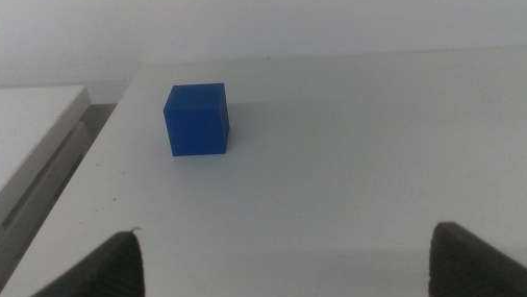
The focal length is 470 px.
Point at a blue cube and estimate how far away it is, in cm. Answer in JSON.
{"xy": [195, 107], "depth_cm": 40.6}
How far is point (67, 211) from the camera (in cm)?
38.4
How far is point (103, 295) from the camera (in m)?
0.095
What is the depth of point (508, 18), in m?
0.580
